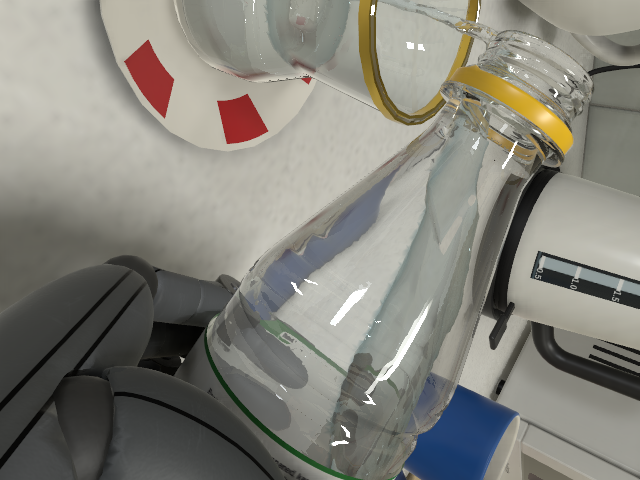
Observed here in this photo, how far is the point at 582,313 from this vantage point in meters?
0.468

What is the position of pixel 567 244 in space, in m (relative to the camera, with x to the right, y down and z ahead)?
(0.222, 0.004, 0.460)

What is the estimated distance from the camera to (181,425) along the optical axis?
0.076m

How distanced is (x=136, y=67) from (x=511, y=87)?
108mm

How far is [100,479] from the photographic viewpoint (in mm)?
69

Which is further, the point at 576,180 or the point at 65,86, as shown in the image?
the point at 576,180

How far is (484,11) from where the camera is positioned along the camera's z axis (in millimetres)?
352

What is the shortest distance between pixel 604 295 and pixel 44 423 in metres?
0.476

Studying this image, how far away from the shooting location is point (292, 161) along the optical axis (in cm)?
24.2

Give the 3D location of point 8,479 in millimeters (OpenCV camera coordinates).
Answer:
(-35, 27, 58)

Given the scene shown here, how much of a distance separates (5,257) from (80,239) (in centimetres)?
2.3

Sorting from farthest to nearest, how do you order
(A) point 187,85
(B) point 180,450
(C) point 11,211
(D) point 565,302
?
(D) point 565,302 > (A) point 187,85 > (C) point 11,211 > (B) point 180,450

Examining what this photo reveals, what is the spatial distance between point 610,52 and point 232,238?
36.0 centimetres

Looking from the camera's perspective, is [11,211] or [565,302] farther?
[565,302]

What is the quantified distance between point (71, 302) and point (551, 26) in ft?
1.639

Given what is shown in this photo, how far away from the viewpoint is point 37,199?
0.155m

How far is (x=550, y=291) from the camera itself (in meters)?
0.474

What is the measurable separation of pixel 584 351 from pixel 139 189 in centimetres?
71.6

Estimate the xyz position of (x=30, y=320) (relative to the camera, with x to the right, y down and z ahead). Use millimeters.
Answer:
(-46, 13, 81)

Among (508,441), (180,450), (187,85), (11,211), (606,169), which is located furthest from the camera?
(606,169)

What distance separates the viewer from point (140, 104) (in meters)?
0.172

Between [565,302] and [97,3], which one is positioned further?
[565,302]

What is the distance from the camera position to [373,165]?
30.0 cm
